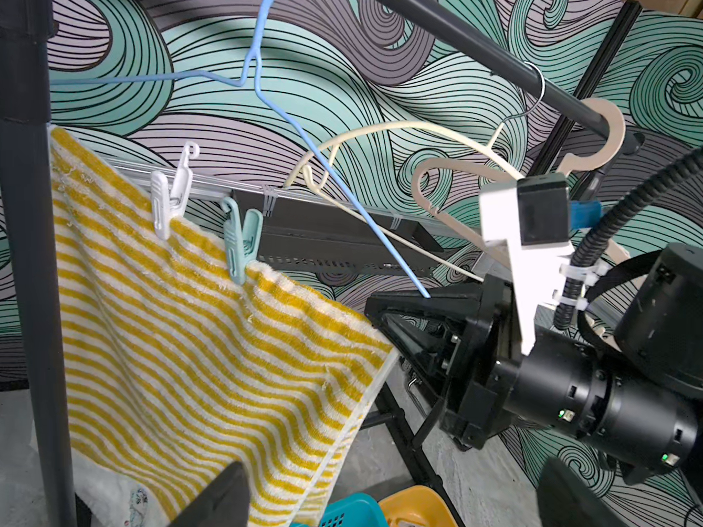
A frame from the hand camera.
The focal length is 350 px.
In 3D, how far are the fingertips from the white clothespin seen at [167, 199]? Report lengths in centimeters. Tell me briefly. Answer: About 25.6cm.
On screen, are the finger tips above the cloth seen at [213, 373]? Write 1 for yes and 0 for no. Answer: 0.
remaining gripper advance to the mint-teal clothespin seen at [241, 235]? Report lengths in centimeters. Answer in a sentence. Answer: The mint-teal clothespin seen at [241, 235] is 18.3cm ahead.
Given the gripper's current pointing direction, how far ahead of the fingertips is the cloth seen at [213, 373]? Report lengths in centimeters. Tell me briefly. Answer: Around 17.0cm to go.
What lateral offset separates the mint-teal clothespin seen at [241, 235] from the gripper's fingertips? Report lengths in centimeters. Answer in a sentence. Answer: My estimate is 11.4cm left.
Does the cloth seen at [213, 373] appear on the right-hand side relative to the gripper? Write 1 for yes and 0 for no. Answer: 0
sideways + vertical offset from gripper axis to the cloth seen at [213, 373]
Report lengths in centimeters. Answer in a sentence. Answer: Move the gripper 15.4cm left and 12.2cm down.
